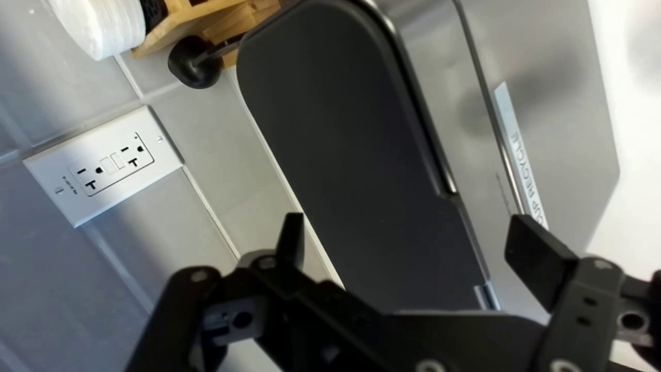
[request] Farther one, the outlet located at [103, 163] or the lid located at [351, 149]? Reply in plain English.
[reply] In this photo, of the outlet located at [103, 163] and the lid located at [351, 149], the more distant one is the outlet.
